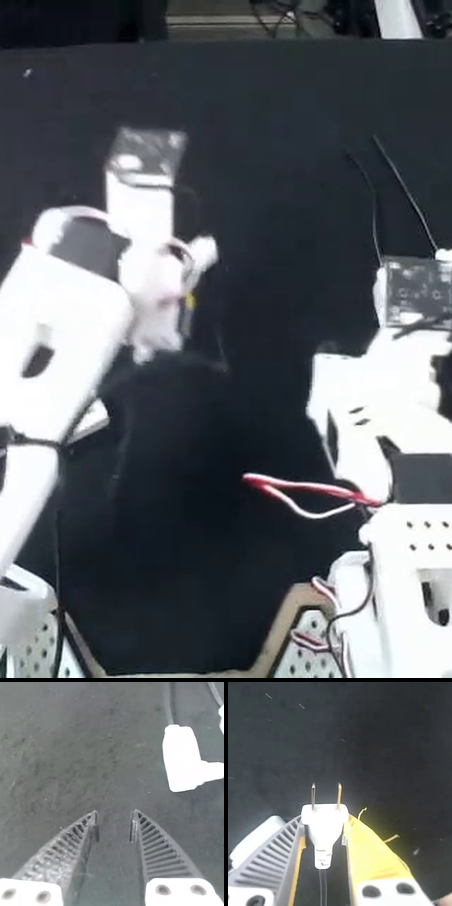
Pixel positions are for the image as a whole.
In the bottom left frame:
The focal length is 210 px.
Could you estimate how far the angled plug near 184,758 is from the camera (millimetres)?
170 mm
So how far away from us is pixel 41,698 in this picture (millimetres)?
234 mm
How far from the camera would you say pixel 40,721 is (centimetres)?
22.6 cm
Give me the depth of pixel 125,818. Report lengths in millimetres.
186 mm
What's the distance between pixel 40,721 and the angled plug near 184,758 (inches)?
6.0 in
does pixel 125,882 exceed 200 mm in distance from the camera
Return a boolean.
false
